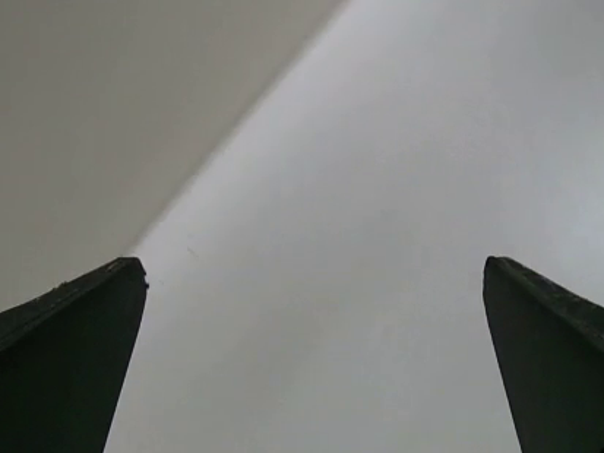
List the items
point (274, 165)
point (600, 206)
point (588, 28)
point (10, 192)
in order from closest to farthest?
point (600, 206) < point (588, 28) < point (10, 192) < point (274, 165)

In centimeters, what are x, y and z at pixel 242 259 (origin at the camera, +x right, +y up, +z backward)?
(-6.0, -3.3, -58.4)

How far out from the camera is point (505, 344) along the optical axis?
0.430 feet

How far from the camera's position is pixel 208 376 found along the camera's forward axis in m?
0.57

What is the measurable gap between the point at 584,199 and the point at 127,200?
0.43 m

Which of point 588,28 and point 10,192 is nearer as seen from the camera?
point 588,28

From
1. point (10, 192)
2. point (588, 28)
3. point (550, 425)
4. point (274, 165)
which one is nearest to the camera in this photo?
point (550, 425)

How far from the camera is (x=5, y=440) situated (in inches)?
3.64

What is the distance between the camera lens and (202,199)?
625 millimetres

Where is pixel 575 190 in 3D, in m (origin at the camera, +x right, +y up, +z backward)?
(0.218, 0.028, -0.443)

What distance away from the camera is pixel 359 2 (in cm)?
58.1

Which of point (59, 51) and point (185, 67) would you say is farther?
point (185, 67)

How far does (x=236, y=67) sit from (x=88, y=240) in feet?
0.77

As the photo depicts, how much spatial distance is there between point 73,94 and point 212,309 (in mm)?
244

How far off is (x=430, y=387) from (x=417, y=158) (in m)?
0.20

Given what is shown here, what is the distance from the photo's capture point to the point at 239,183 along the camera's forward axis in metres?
0.61

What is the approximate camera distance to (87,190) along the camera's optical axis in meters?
0.55

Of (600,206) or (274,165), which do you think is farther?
(274,165)

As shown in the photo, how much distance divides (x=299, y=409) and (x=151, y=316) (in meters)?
0.20

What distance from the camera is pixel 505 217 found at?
18.34 inches

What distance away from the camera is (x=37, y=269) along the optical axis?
1.923 ft

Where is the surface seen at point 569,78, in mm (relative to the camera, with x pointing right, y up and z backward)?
(224, 124, -463)

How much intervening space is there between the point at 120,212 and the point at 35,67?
0.20 meters
